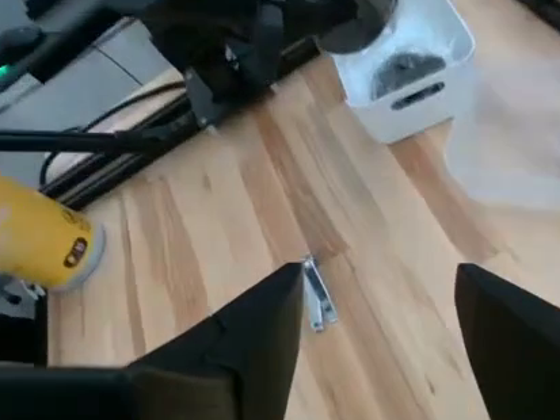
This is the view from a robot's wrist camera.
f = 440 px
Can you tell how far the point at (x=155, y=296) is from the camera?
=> 21.9 in
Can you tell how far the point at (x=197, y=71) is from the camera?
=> 23.5 in
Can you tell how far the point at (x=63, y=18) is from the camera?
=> 35.5 in
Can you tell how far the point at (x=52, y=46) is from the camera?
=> 34.5 in
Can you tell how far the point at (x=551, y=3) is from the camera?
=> 17.8 in
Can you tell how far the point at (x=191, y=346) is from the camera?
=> 2.7 in
